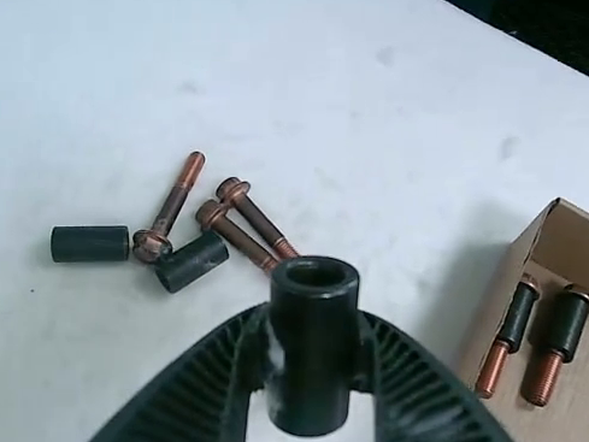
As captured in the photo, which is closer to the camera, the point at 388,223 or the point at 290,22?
the point at 388,223

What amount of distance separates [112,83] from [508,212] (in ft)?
0.895

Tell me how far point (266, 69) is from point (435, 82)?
13.0cm

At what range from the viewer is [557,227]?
308mm

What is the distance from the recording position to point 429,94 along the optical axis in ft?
1.335

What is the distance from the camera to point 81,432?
245mm

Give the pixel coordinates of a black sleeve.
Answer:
(316, 298)

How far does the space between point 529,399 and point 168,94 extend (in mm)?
289

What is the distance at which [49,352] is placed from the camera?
262 millimetres

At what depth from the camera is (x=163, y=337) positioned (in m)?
0.273

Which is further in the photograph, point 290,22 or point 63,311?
point 290,22

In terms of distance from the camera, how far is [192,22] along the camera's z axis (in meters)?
0.407

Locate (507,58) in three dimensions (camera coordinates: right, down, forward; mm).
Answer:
(179, -137, 448)

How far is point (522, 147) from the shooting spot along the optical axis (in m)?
0.392

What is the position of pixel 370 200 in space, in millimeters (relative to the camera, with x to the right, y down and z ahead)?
(48, -13, 343)

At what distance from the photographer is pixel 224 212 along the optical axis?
317 millimetres

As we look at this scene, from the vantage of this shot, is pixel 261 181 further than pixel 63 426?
Yes

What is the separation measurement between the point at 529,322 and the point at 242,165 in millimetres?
201
